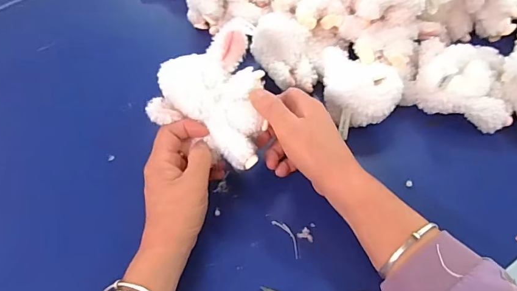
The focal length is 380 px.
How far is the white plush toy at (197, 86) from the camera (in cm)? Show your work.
Edges: (235, 19), (235, 170)
Real size ≈ 14.9 cm
Size in the image = 170 - 19 = 151 px
Distance = focal length × real size / size in the image = 380 × 14.9 / 151 = 37.5 cm
